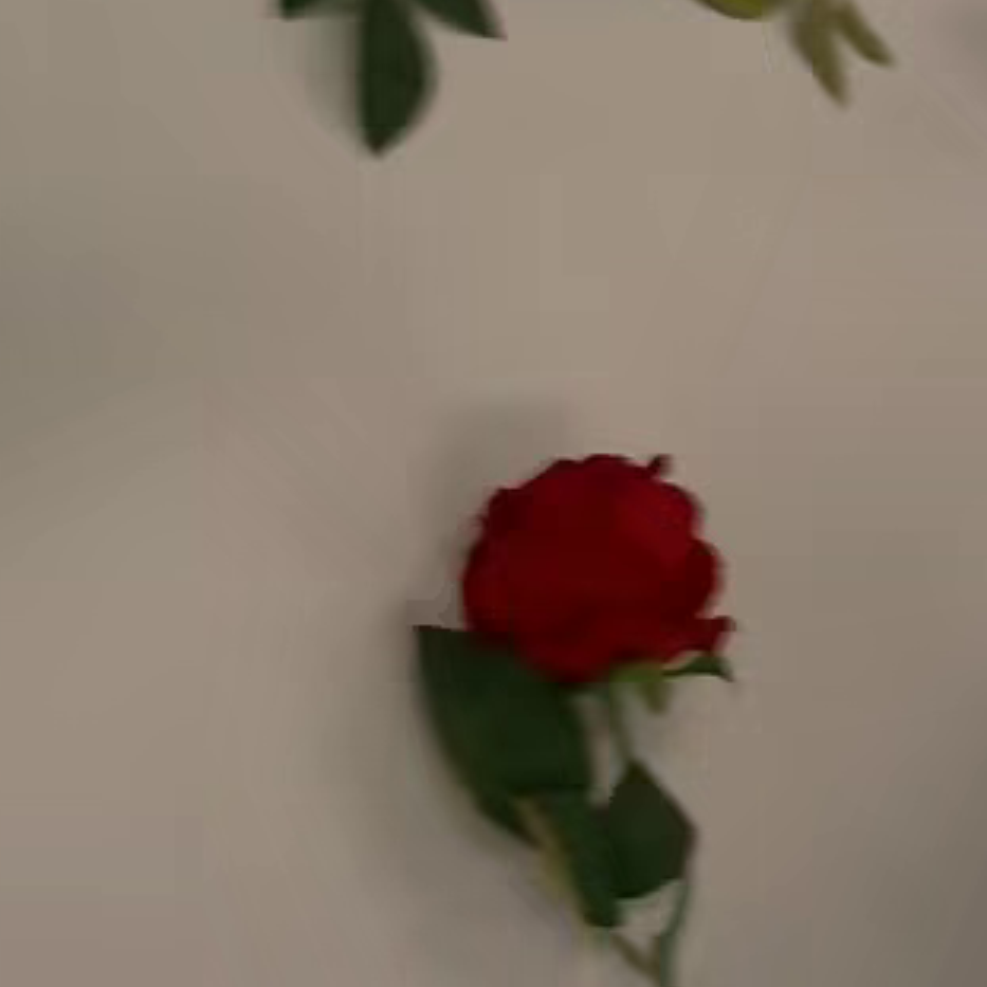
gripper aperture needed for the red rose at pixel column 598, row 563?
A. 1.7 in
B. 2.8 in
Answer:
B
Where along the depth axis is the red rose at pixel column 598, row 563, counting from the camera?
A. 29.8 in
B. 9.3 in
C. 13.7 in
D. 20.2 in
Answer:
C
